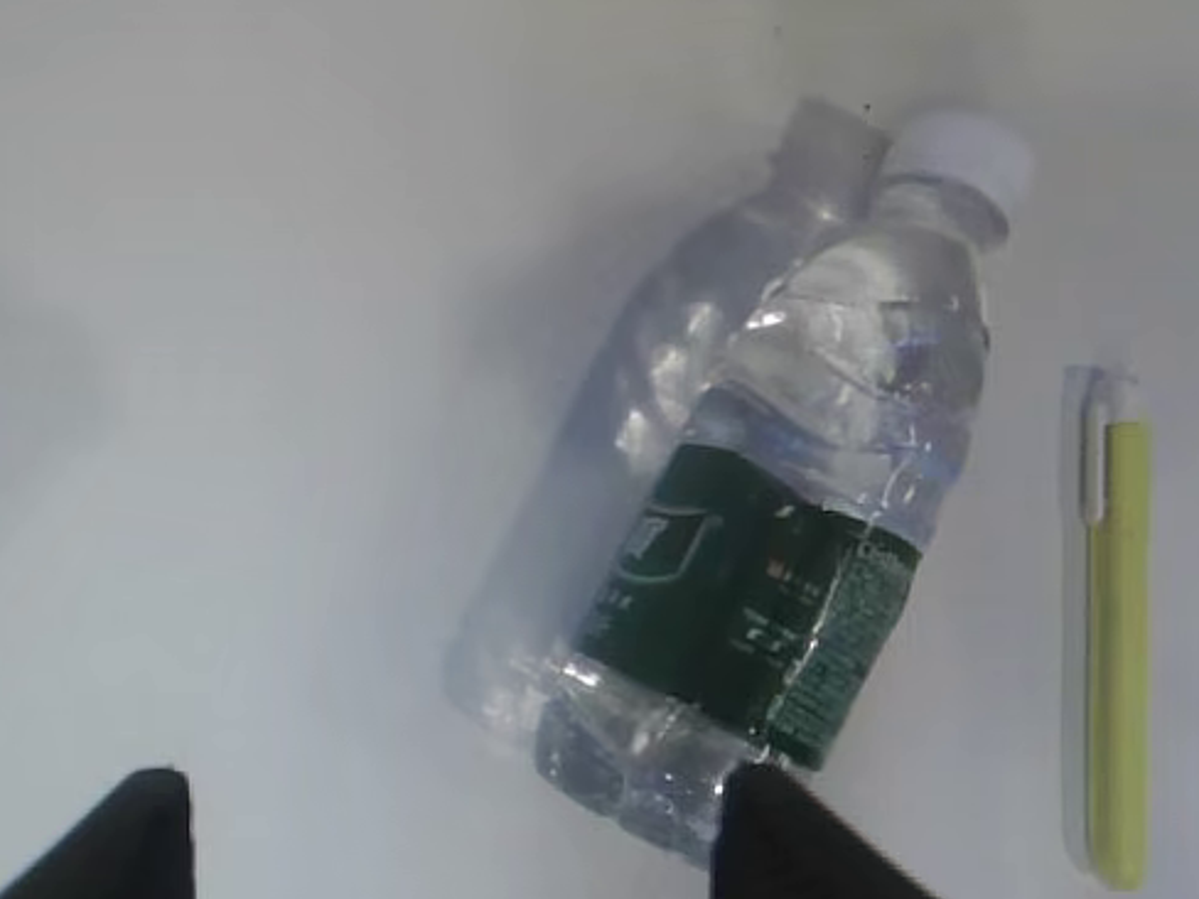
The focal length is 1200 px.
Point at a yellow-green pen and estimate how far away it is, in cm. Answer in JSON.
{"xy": [1114, 634], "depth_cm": 30.7}
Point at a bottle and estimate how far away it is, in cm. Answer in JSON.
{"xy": [787, 524], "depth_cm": 25.2}
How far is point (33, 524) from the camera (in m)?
0.299
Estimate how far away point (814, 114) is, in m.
0.313
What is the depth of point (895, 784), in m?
0.310
